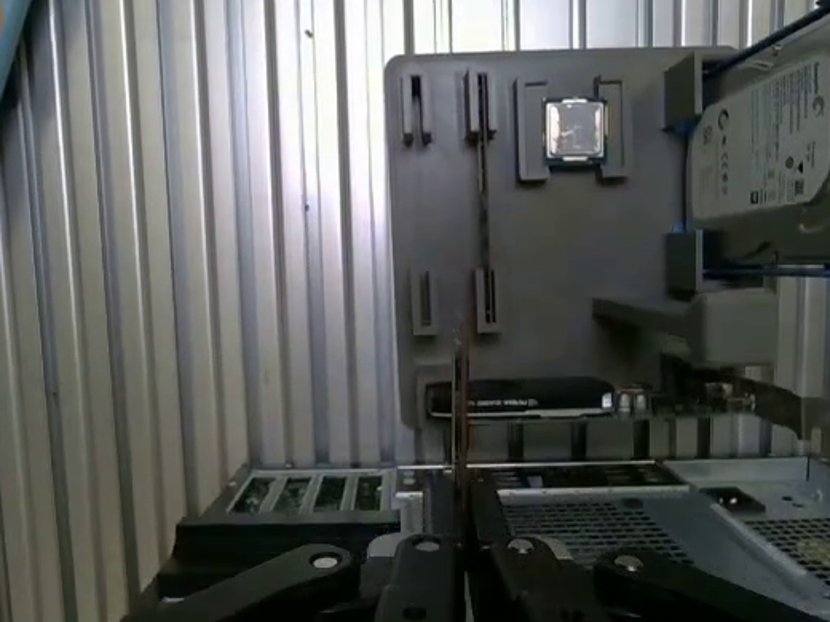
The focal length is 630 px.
Input: Can you estimate how wide the square silver chip @ [575, 122] actually is?
a) 0.12 m
b) 0.03 m
c) 0.02 m
d) 0.06 m
Output: b
Input: camera to the square silver chip @ [575, 122] distance pls
a) 0.81 m
b) 0.53 m
c) 0.35 m
d) 1.23 m
Output: c
